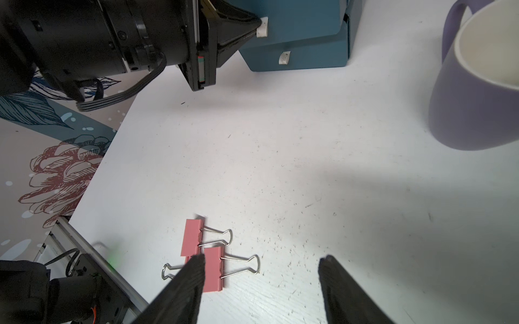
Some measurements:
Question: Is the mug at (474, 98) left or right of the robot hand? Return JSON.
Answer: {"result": "right"}

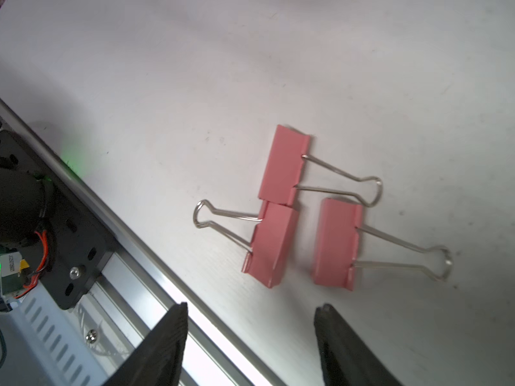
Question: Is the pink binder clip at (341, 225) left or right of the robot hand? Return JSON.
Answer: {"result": "right"}

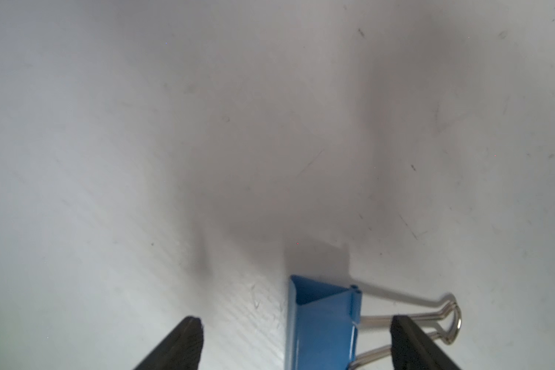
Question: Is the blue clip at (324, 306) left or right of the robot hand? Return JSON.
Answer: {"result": "right"}

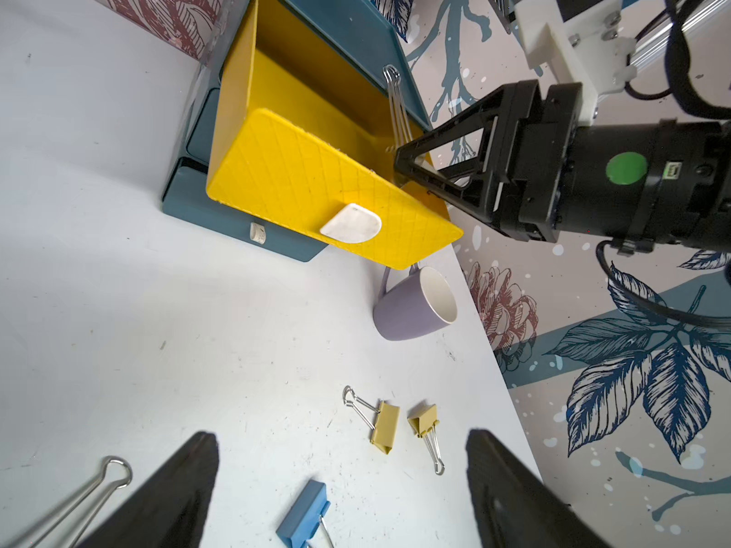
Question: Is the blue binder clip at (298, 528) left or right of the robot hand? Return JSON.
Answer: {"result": "left"}

